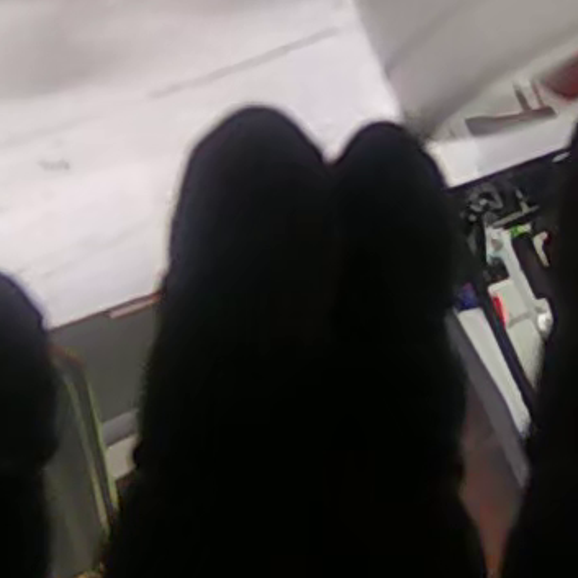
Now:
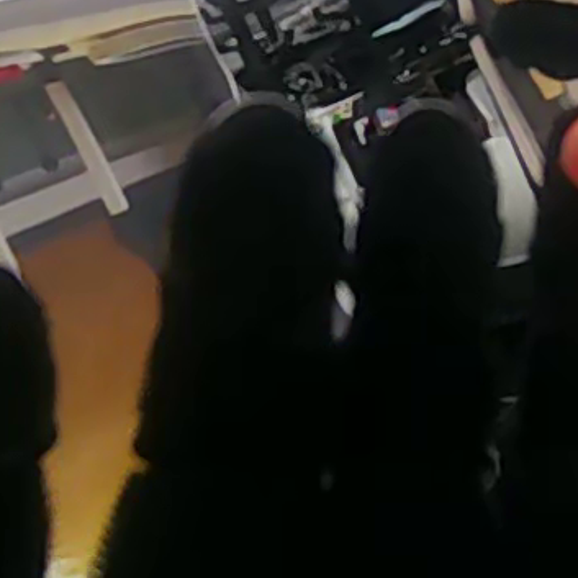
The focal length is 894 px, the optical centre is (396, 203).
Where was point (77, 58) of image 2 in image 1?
hidden
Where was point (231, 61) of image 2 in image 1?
hidden
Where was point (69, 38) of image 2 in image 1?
hidden
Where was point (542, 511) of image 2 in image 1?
on the gripper
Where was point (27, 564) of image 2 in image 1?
on the gripper
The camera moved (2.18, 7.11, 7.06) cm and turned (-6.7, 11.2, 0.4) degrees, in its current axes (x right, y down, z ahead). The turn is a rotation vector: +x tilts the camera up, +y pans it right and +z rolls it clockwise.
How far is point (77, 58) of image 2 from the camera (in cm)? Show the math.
In image 1: hidden, so can't triangulate
Depth ≈ 82.0 cm
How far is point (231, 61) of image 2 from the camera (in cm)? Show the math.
In image 1: hidden, so can't triangulate
Depth ≈ 96.4 cm
